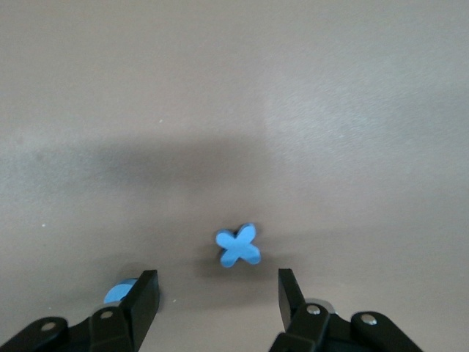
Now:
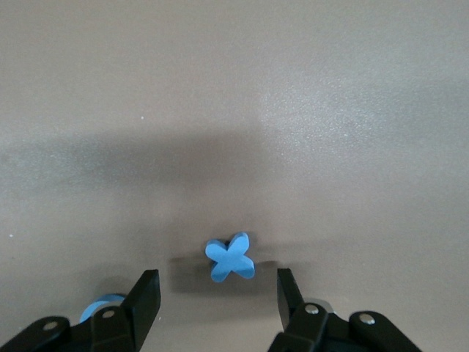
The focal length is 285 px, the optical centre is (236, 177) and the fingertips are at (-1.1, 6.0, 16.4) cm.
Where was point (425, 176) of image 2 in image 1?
[412, 173]
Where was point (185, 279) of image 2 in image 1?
[198, 265]
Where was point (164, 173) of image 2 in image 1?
[180, 170]
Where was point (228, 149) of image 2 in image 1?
[236, 149]
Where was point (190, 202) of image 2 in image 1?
[202, 195]
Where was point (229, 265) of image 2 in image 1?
[237, 252]
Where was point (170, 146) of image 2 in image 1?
[185, 146]
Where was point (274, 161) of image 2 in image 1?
[277, 160]
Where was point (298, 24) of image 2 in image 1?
[299, 38]
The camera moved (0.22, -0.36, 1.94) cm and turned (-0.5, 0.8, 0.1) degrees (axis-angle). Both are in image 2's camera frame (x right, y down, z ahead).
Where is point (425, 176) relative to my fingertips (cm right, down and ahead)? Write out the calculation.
In image 1: (412, 173)
Lens distortion: small
Without the rotation = (412, 173) rotated by (0.5, -0.8, -0.1) degrees = (407, 170)
Shift in x = 407 − 425 = -18 px
Pixels from centre = 407 − 236 = 171 px
Depth = (focal length × move right − pixels from centre × move ahead) / shift = (285 × 0.22 − 171 × 1.94) / (-18) = (62.7 − 331.74) / (-18) = -269.04 / (-18) = 14.9 cm
Right of the camera = (x − centre x) × depth / focal length = (425 − 236) × 14.9 / 285 = 9.9 cm
Down from the camera = (y − centre y) × depth / focal length = (176 − 177) × 14.9 / 285 = -0.1 cm
Offset = (right, down, depth) − fingertips = (9.9, -0.1, 14.9) − (-1.1, 6.0, 16.4) = (11.0, -6.1, -1.5) cm
Between the fingers? no
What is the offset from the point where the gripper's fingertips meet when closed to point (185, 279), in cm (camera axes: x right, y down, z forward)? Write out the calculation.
In image 1: (198, 265)
Lens distortion: small
Without the rotation = (198, 265) rotated by (0.5, -0.8, -0.1) degrees = (194, 263)
Shift in y = 263 − 279 = -16 px
Pixels from centre = 263 − 177 = 86 px
Depth = (focal length × move down − pixels from centre × move ahead) / shift = (285 × (-0.36) − 86 × 1.94) / (-16) = (-102.6 − 166.84) / (-16) = -269.44 / (-16) = 16.8 cm
Right of the camera = (x − centre x) × depth / focal length = (185 − 236) × 16.8 / 285 = -3.0 cm
Down from the camera = (y − centre y) × depth / focal length = (279 − 177) × 16.8 / 285 = 6.0 cm
Offset = (right, down, depth) − fingertips = (-3.0, 6.0, 16.8) − (-1.1, 6.0, 16.4) = (-1.9, 0.0, 0.4) cm
Between the fingers? maybe
